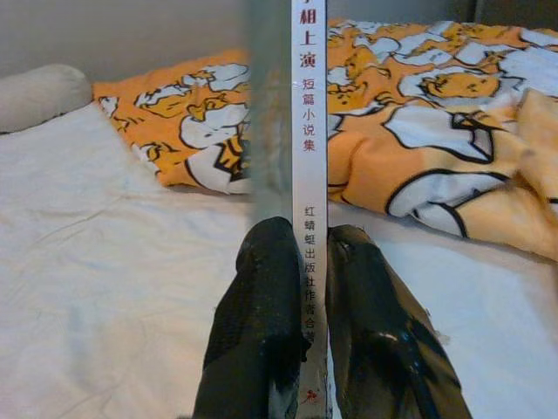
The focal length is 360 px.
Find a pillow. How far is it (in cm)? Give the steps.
Pixel: (40, 92)
Edge pixels: (34, 69), (48, 120)
Size in the image = √((48 − 34)² + (120 − 69)²) = 53 px
True size ≈ 13.7 cm
Depth = focal length × true size / size in the image = 360 × 13.7 / 53 = 93.1 cm
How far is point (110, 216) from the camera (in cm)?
47.8
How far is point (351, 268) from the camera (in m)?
0.073
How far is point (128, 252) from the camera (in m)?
0.410
